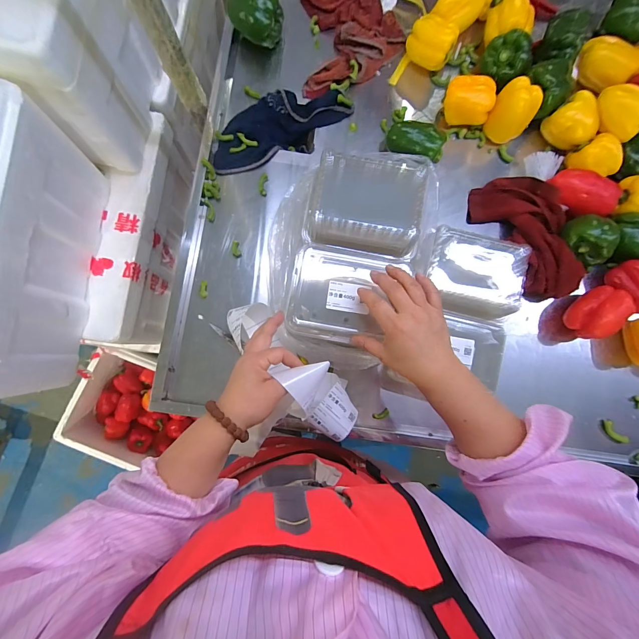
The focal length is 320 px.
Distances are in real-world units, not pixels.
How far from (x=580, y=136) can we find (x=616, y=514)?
2.004 feet

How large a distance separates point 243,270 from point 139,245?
28.5 centimetres

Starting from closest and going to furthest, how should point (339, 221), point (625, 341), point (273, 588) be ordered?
point (273, 588), point (339, 221), point (625, 341)

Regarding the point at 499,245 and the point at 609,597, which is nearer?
the point at 609,597

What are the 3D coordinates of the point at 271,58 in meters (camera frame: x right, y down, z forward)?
(-0.096, -0.516, 0.629)

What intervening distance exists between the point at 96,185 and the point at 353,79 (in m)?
0.545

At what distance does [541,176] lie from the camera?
1.892ft

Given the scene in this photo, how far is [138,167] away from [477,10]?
727 mm

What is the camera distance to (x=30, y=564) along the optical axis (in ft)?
0.757

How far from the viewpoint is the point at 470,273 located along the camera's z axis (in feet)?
1.686

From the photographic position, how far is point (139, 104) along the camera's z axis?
25.75 inches

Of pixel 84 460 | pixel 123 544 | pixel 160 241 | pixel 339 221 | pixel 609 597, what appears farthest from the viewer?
pixel 84 460

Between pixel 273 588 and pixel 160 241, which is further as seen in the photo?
pixel 160 241

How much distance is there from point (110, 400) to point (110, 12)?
41.38 inches

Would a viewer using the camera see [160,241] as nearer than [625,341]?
No

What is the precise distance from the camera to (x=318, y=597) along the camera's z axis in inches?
6.75

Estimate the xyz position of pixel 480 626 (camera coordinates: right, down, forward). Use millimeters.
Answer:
(92, 175, 182)

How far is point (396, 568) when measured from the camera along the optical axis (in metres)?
0.209

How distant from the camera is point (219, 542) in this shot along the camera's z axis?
21.3 centimetres

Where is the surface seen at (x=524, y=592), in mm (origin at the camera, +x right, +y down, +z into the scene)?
(137, 182, 213)

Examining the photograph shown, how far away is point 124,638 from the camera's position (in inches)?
6.75

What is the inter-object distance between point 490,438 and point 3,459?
1.647 metres

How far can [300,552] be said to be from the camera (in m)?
0.202
